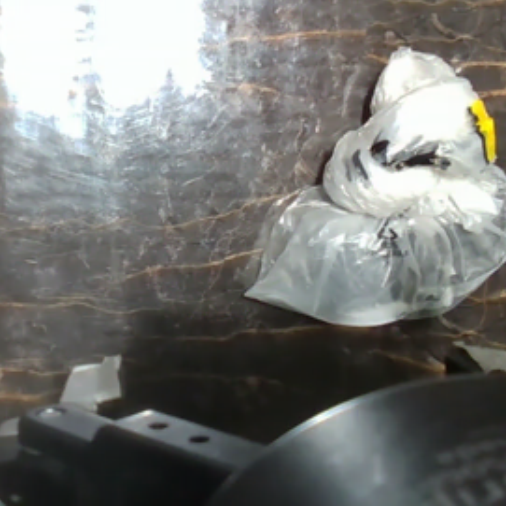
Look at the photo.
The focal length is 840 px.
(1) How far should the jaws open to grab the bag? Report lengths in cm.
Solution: Approximately 12.0 cm.
